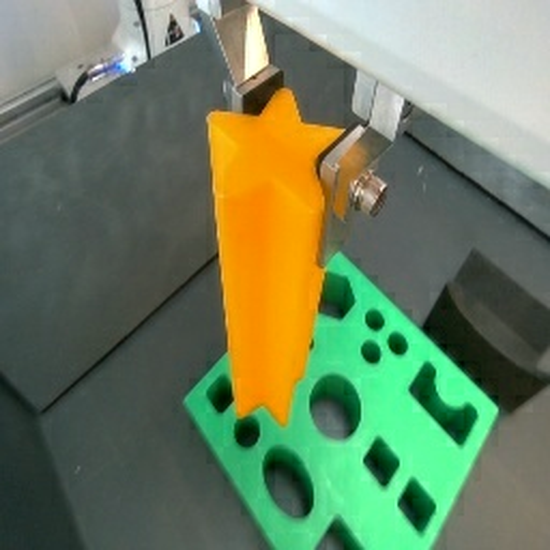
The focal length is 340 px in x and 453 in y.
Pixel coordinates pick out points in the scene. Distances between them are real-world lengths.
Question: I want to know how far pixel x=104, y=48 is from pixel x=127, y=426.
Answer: 0.68 m

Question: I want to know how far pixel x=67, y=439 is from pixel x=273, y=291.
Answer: 0.36 m

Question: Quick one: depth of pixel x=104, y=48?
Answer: 0.77 m

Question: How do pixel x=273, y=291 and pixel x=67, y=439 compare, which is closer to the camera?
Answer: pixel x=273, y=291

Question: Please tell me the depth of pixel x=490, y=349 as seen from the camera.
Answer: 0.37 m

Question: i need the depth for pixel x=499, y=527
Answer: 0.34 m

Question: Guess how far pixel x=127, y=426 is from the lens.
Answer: 0.39 m

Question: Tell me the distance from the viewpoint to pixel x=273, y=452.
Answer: 0.34 m

